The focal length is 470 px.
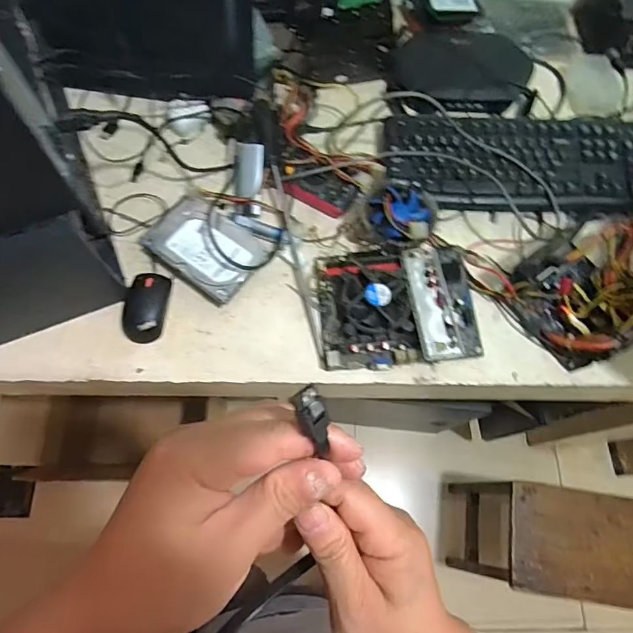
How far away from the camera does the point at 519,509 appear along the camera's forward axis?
951 mm

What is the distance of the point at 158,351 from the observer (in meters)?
0.62

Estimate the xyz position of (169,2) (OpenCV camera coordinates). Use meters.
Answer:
(-0.201, -0.428, 0.638)

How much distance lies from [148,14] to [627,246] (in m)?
0.73

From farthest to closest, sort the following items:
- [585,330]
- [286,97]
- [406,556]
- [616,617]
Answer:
[616,617] → [286,97] → [585,330] → [406,556]

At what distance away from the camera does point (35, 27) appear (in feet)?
2.02

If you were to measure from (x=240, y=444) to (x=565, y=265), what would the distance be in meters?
0.61

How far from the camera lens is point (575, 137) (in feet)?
2.25

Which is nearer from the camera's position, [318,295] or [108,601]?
[108,601]

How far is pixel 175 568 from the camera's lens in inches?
7.19

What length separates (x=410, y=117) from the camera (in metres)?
0.72

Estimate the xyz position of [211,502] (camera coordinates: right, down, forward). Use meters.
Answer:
(-0.043, 0.077, 0.192)

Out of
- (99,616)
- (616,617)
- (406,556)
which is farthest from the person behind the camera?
(616,617)

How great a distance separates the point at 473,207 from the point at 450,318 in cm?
19.8

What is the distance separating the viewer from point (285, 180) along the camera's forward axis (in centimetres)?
67.4

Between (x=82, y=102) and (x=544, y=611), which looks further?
(x=544, y=611)

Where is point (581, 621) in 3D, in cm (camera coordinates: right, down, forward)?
(69.6, 80.0, 122.5)

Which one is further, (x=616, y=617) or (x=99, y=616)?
(x=616, y=617)

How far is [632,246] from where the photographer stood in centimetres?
64.1

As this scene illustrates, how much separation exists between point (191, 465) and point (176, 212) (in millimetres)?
536

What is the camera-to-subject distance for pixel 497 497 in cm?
114.0

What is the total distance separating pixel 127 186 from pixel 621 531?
3.597 feet

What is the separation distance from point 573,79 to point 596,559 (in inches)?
34.45
